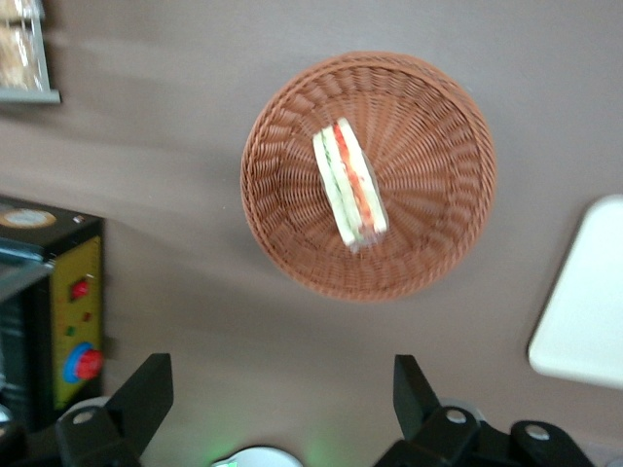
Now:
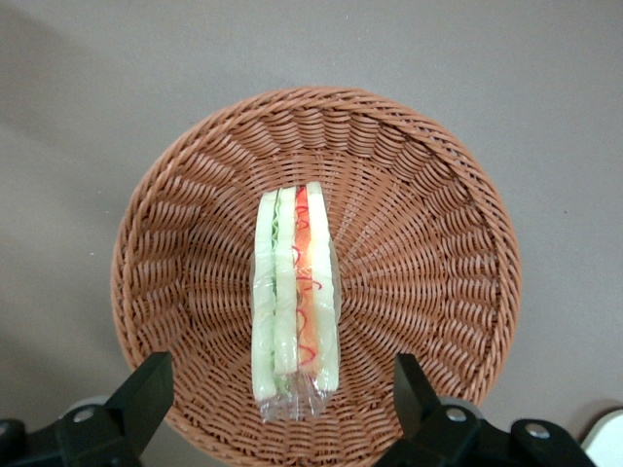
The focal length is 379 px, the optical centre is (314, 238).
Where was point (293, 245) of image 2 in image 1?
[341, 161]
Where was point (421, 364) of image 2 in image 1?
[447, 211]
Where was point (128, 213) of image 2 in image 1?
[243, 174]
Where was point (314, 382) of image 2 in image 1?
[374, 228]
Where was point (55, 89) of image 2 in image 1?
[170, 115]
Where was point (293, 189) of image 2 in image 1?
[330, 126]
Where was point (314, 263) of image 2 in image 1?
[356, 167]
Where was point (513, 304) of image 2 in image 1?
[490, 155]
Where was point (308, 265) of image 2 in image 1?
[352, 169]
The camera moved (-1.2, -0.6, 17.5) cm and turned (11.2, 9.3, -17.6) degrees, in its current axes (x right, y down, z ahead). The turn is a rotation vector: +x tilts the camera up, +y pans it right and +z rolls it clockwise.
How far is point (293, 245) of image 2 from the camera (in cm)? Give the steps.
Same point in image 1: (341, 161)
Lens distortion: small
With the camera's turn undone = (341, 161) rotated by (-11.2, -9.3, 17.6) degrees = (291, 237)
Shift in y = 237 − 245 = -8 px, too small to triangulate
Depth ≈ 24.2 cm
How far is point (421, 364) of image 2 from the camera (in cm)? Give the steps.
Same point in image 1: (447, 211)
Lens distortion: small
With the camera's turn undone = (447, 211) rotated by (-11.2, -9.3, 17.6) degrees = (374, 315)
Shift in y = 315 − 364 = -49 px
Pixels from centre = 315 − 238 = 77 px
Depth = (focal length × move down − pixels from centre × move ahead) / shift = (379 × (-0.6) − 77 × 17.5) / (-49) = (-227.4 − 1347.5) / (-49) = -1574.9 / (-49) = 32.1 cm
